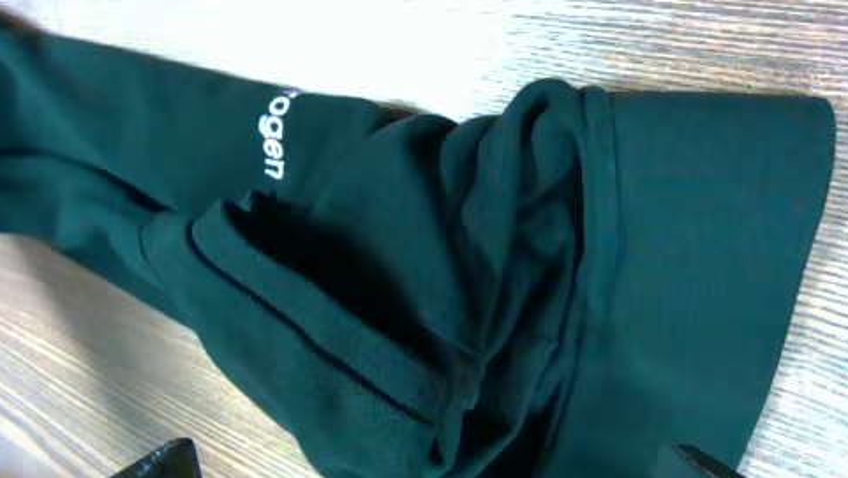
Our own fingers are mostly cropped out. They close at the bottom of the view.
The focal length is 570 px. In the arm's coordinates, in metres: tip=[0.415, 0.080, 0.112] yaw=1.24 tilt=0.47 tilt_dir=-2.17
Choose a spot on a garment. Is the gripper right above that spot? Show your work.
Garment: at (487, 293)
Going straight down, the gripper lands at: (584, 281)
Error right in the picture: about -0.023 m
Error up in the picture: about -0.001 m
Picture right, in the arm's axes = (cos(yaw), sin(yaw)) = (cos(1.24), sin(1.24)) = (0.325, 0.946)
Picture up, in the arm's axes = (-sin(yaw), cos(yaw)) = (-0.946, 0.325)
Move = error right * picture right + error up * picture up = -0.023 * (0.325, 0.946) + (-0.001) * (-0.946, 0.325) = (-0.007, -0.022) m
New position = tip + move = (0.415, 0.080) + (-0.007, -0.022) = (0.408, 0.058) m
Distance to move = sqrt((-0.007)^2 + (-0.022)^2) = 0.023 m
Lined up (within 0.02 m)? 0.023 >= 0.02, so no
